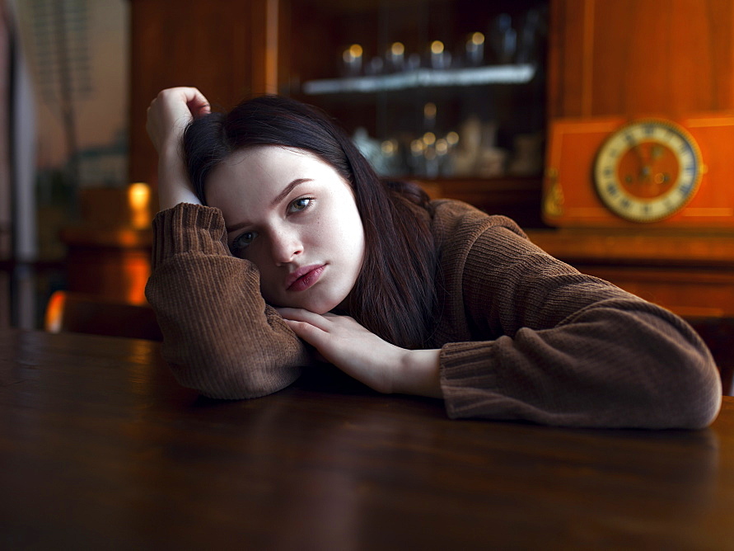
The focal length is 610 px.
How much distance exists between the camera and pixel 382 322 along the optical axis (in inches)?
29.4

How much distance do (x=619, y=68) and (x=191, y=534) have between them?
206cm

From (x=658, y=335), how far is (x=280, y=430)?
12.3 inches

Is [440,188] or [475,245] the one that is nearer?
[475,245]

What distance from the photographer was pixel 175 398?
22.9 inches

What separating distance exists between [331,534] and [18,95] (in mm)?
3924

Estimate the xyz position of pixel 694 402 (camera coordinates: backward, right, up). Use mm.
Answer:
(-476, 257, -100)

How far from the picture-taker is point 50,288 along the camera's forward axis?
3.53 meters

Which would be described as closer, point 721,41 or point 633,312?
point 633,312

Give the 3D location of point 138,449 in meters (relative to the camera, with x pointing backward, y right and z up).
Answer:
(-0.43, -0.16, -0.12)

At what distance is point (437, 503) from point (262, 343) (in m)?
0.32

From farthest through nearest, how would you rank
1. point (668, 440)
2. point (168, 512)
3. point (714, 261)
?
1. point (714, 261)
2. point (668, 440)
3. point (168, 512)

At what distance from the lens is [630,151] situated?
1.90 m

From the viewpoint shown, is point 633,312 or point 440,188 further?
point 440,188

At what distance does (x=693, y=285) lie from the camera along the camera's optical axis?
5.43 ft

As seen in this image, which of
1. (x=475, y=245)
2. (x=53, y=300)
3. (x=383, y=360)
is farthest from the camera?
(x=53, y=300)

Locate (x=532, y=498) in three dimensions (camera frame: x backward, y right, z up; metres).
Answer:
(-0.35, 0.10, -0.13)

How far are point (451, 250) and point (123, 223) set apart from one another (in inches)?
80.4

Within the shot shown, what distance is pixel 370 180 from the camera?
2.68ft

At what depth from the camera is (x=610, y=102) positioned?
200 cm

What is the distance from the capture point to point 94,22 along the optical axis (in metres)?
3.31

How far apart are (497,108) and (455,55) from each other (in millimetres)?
294

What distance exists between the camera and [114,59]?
10.7 ft
